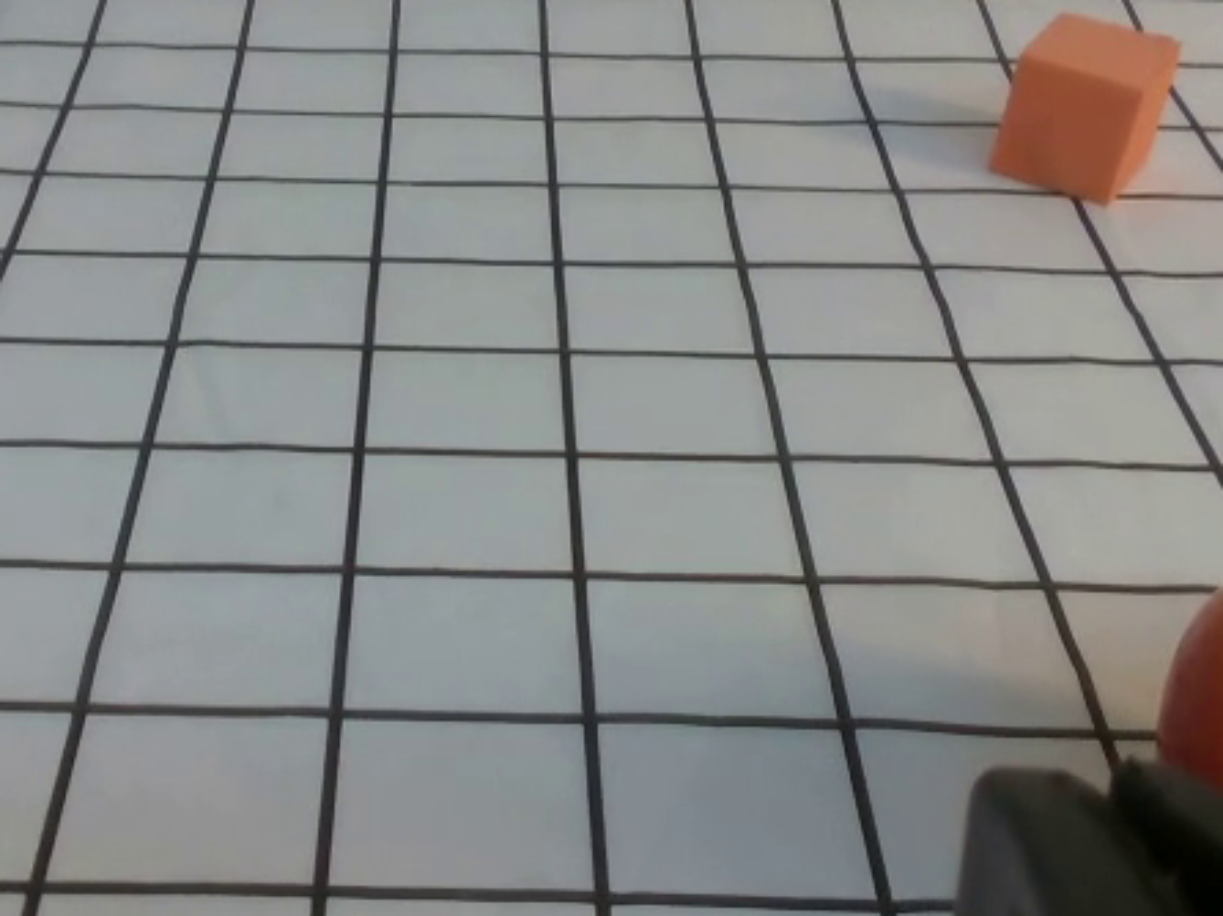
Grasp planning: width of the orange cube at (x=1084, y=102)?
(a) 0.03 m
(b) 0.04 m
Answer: (b)
